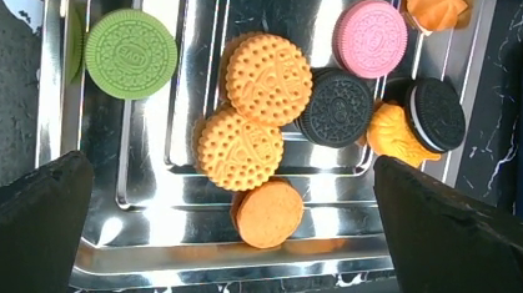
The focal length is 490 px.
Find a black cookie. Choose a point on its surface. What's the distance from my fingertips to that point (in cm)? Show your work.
Where the fingertips would meet: pixel (235, 163), depth: about 14.9 cm
Black cookie: pixel (337, 114), depth: about 27.5 cm
Ahead = object depth - fingertip depth = 27.5 - 14.9 = 12.6 cm
Right of the fingertips: about 5.6 cm
Down from the fingertips: about -1.2 cm
Straight-line distance = sqrt(ahead^2 + right^2 + down^2) = sqrt(12.6^2 + 5.6^2 + (-1.2)^2) = 13.8 cm
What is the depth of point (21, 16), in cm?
22.5
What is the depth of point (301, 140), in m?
0.289
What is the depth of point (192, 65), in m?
0.257
